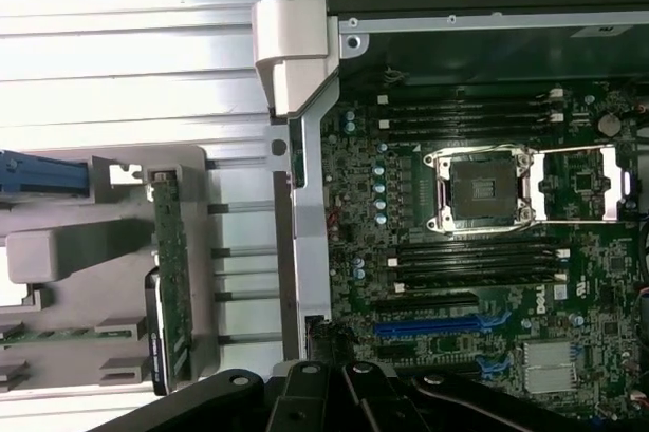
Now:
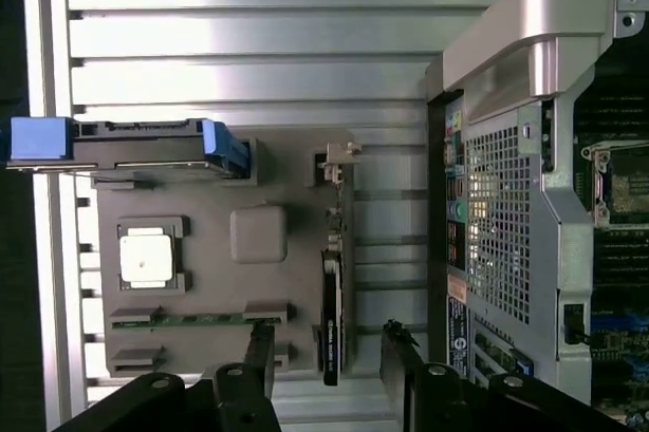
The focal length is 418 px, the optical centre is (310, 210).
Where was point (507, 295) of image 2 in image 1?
hidden
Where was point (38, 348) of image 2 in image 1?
out of view
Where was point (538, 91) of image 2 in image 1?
[278, 111]
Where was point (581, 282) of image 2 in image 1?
[320, 294]
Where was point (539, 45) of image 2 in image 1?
[276, 68]
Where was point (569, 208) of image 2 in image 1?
[310, 223]
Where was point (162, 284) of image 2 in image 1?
[18, 302]
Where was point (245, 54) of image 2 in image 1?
[98, 76]
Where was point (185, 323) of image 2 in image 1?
[39, 339]
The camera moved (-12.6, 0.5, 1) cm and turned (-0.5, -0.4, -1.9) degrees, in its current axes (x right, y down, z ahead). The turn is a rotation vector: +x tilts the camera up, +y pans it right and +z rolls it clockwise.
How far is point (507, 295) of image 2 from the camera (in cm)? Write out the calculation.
Same point in image 1: hidden, so can't triangulate
Estimated depth ≈ 24.9 cm
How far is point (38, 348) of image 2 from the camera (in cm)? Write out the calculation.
Same point in image 1: out of view, so can't triangulate
Estimated depth ≈ 126.2 cm
